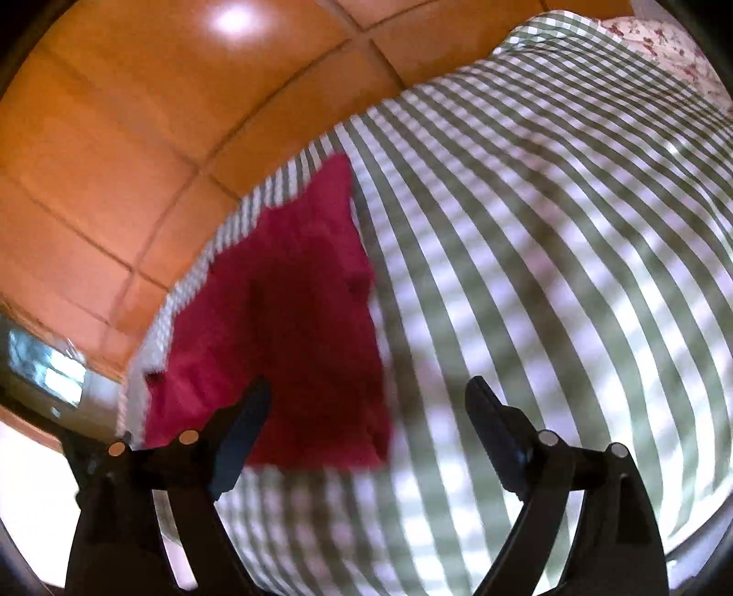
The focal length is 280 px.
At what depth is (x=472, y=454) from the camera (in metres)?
0.122

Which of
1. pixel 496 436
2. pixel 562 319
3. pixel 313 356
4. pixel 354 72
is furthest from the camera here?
pixel 354 72

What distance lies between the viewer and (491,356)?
139 millimetres

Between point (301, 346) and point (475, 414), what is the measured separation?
153 mm

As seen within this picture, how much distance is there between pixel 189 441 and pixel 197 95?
534 mm

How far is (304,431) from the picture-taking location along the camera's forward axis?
18.5 centimetres

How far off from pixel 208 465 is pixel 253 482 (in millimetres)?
183

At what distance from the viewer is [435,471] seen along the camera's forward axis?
0.128m

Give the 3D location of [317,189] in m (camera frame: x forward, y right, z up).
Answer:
(0.284, -0.052, 0.127)

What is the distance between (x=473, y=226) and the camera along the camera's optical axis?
0.606ft

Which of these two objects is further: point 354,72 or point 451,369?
point 354,72

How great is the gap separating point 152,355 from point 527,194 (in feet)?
2.579

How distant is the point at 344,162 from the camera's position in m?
0.294

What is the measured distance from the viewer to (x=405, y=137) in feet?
0.933

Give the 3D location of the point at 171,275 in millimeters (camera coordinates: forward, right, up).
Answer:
(625, -528, 80)

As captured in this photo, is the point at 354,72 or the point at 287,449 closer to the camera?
the point at 287,449

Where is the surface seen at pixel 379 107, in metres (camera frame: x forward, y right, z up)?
(0.341, 0.020, 0.294)

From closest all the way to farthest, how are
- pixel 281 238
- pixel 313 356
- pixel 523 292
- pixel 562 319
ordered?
pixel 562 319, pixel 523 292, pixel 313 356, pixel 281 238

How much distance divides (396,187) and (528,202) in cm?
13.0

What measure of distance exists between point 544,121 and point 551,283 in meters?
0.186

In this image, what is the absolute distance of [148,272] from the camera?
1.954ft

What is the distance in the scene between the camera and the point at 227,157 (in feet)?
1.427

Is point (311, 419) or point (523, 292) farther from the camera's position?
point (311, 419)
